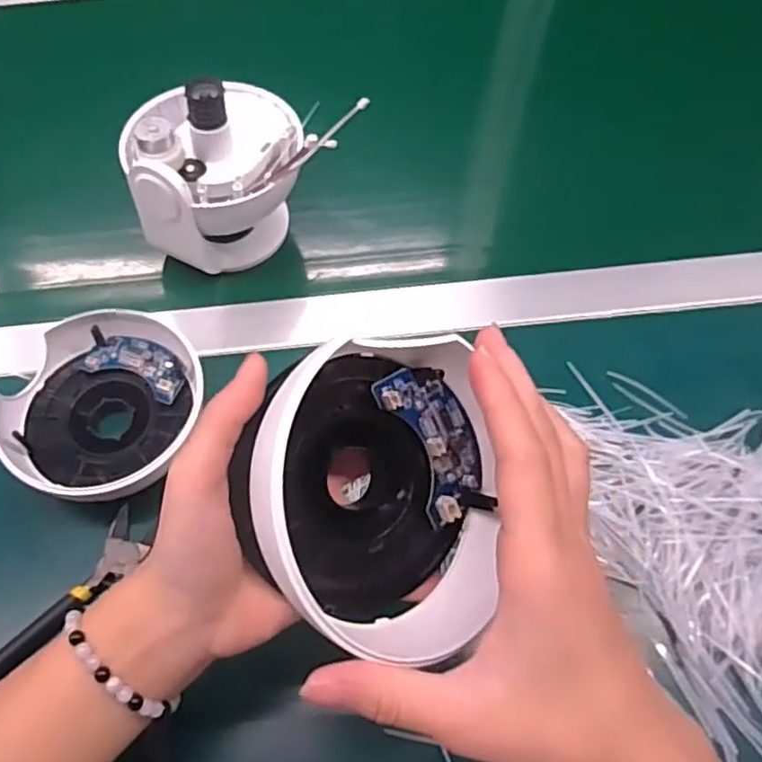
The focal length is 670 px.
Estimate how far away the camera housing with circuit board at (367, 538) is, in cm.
25.7
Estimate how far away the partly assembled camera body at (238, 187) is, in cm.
45.1
